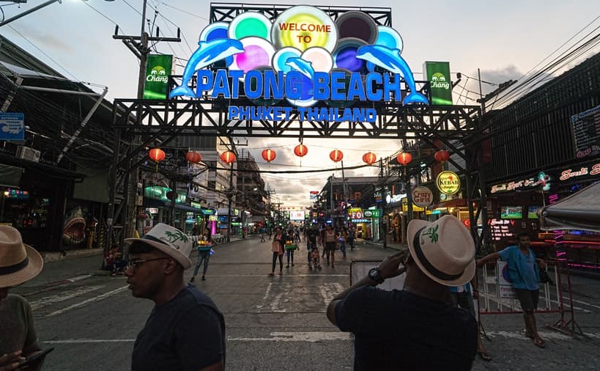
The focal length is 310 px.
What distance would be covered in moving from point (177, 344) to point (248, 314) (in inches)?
226

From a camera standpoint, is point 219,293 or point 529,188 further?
point 529,188

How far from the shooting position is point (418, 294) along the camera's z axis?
1.69 m

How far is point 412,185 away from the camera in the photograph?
29.1 metres

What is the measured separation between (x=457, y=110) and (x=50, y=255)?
68.9ft

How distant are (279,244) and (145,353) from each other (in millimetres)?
11155

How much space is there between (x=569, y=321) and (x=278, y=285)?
7.43 meters

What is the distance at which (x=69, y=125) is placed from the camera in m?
16.8

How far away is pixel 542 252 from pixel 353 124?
1087cm

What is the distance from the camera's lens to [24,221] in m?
16.6

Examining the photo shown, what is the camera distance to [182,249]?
6.75 ft

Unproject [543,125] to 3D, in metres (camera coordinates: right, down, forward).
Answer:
(10.89, -2.68, 13.57)

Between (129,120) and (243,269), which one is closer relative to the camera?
(243,269)

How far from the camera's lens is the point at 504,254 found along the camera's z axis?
5.64m

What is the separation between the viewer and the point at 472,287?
5415 millimetres

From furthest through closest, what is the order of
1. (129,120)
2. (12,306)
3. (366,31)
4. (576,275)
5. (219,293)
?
(129,120)
(366,31)
(576,275)
(219,293)
(12,306)

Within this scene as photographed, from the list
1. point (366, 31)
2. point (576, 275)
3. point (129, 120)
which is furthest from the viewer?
point (129, 120)

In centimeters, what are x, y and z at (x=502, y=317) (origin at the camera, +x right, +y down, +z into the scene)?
(441, 286, 664)

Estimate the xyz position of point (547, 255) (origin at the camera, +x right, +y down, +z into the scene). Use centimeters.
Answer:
(1136, 320, 1396)

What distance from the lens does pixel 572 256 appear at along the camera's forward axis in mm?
12545

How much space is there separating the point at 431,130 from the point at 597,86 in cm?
585

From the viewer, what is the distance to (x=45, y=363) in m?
4.56
